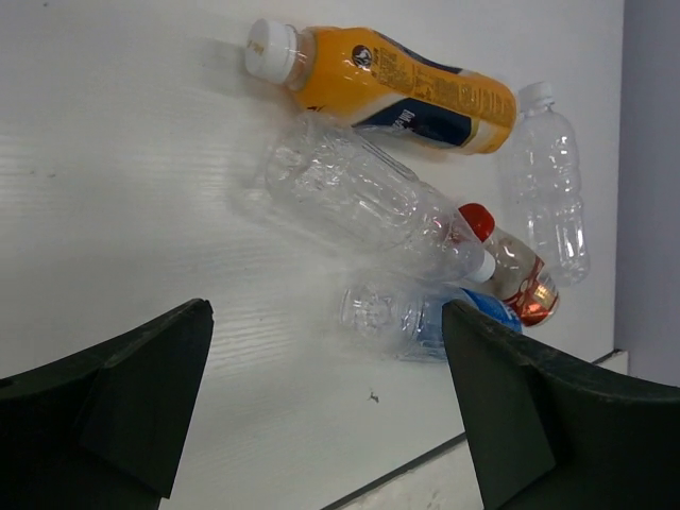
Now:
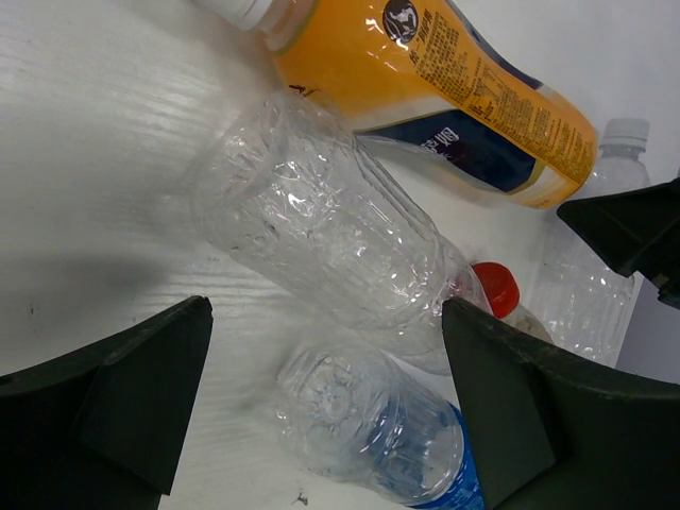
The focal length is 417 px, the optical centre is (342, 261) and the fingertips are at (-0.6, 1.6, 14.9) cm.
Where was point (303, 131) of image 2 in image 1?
[322, 131]
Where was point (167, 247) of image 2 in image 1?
[254, 222]
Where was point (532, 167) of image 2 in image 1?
[470, 123]
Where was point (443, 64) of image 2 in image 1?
[392, 73]
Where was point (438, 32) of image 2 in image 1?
[384, 57]
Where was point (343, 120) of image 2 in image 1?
[344, 119]
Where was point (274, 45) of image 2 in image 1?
[295, 87]
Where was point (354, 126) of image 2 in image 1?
[350, 122]
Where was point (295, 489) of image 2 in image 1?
[367, 389]
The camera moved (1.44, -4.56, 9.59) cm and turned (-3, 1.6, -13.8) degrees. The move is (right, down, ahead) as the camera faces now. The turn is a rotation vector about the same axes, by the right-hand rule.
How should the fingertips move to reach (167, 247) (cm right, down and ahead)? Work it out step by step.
In image 1: (254, 222)
Lens distortion: small
With the camera's turn undone = (254, 222) rotated by (3, -1.6, 13.8) degrees = (256, 178)
Parallax in x = 256 − 167 = 89 px
Pixels from centre = 256 − 342 = -86 px
Depth = (focal length × move right − pixels from centre × move ahead) ÷ parallax = (417 × 1.44 − (-86) × 9.59) ÷ 89 = (600.48 − (-824.74)) ÷ 89 = 1425.22 ÷ 89 = 16.0 cm
Right of the camera = (x − centre x) × depth ÷ focal length = (167 − 342) × 16.0 ÷ 417 = -6.7 cm
Down from the camera = (y − centre y) × depth ÷ focal length = (247 − 261) × 16.0 ÷ 417 = -0.5 cm
Offset = (right, down, depth) − fingertips = (-6.7, -0.5, 16.0) − (-0.6, 1.6, 14.9) = (-6.1, -2.1, 1.1) cm
Between the fingers? no
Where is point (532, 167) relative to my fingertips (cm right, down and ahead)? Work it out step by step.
In image 1: (470, 123)
Lens distortion: small
With the camera's turn undone = (470, 123) rotated by (3, -1.6, 13.8) degrees = (491, 134)
Parallax in x = 491 − 532 = -41 px
Pixels from centre = 491 − 342 = 149 px
Depth = (focal length × move right − pixels from centre × move ahead) ÷ parallax = (417 × 1.44 − 149 × 9.59) ÷ (-41) = (600.48 − 1428.91) ÷ (-41) = -828.43 ÷ (-41) = 20.2 cm
Right of the camera = (x − centre x) × depth ÷ focal length = (532 − 342) × 20.2 ÷ 417 = 9.2 cm
Down from the camera = (y − centre y) × depth ÷ focal length = (167 − 261) × 20.2 ÷ 417 = -4.6 cm
Offset = (right, down, depth) − fingertips = (9.2, -4.6, 20.2) − (-0.6, 1.6, 14.9) = (9.8, -6.2, 5.3) cm
Between the fingers? no
